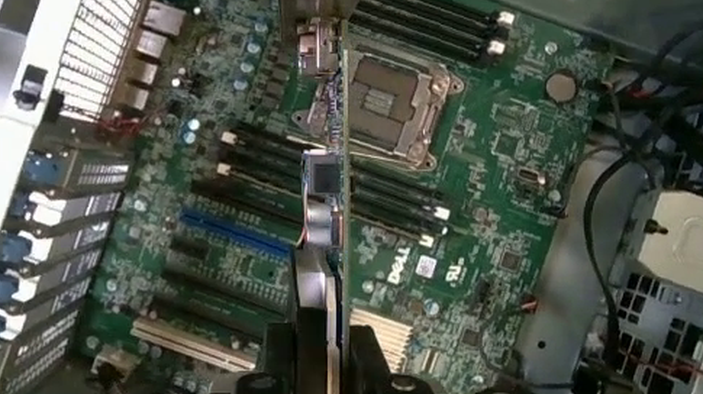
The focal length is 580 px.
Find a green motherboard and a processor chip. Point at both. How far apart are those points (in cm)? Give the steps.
Green motherboard: at (189, 287), depth ≈ 38.7 cm
Processor chip: at (399, 102), depth ≈ 38.5 cm
Gap in the image plane ≈ 18.9 cm
Depth gap = 38.7 - 38.5 = 0.2 cm
Distance = √(gap in the image plane² + depth gap²) = √(18.9² + 0.2²) = 18.9 cm
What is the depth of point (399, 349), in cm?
38.5
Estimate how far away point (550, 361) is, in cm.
39.8
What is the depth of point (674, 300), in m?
0.339
